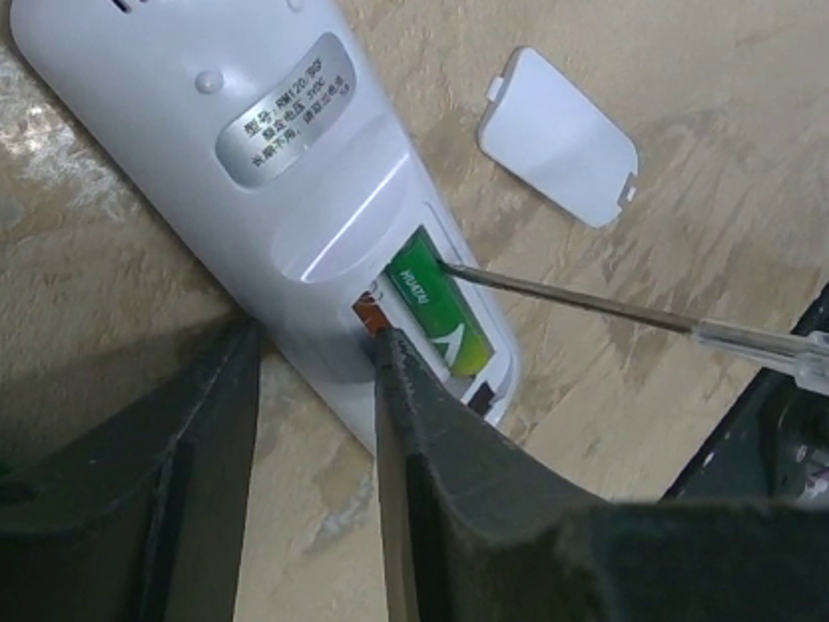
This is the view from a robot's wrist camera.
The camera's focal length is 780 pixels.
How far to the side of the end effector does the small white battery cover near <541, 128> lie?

Looks like 5.4cm right.

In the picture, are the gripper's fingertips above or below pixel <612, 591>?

The gripper's fingertips appear above pixel <612, 591> in the picture.

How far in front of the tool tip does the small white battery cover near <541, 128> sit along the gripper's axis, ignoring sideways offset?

6.2cm along the approach axis.

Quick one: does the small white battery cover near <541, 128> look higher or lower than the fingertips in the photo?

The small white battery cover near <541, 128> is higher in the photo.

